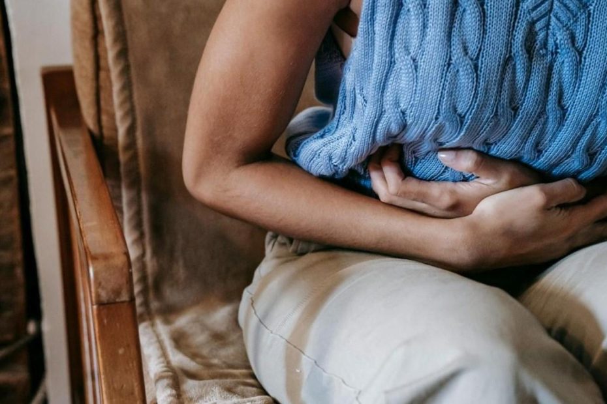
Checking: how far is the wooden armrest @ 87,193 from my camera right now?
A. 0.74 metres
B. 0.27 metres
C. 0.45 metres
D. 1.22 metres
Answer:
D. 1.22 metres
